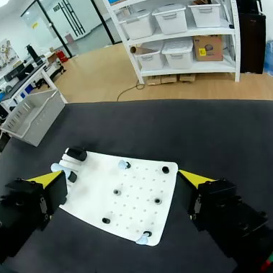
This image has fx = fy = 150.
What's the depth to the pegboard at pixel (121, 197)? Report lengths in meters. Answer in a sentence.

The distance from the camera to the pegboard at pixel (121, 197) is 0.27 m.

What's the depth to the case at pixel (57, 166)? Report lengths in meters. Answer in a sentence.

The distance from the camera to the case at pixel (57, 166) is 0.32 m.

What's the depth to pixel (202, 59)? Report lengths in meters. Answer in a sentence.

The distance from the camera to pixel (202, 59) is 1.40 m.

What's the depth to pixel (39, 17)? Report lengths in meters. Answer in a sentence.

The distance from the camera to pixel (39, 17) is 2.74 m.

What's the depth to pixel (6, 86)? Report lengths in meters. Answer in a sentence.

The distance from the camera to pixel (6, 86) is 1.50 m.

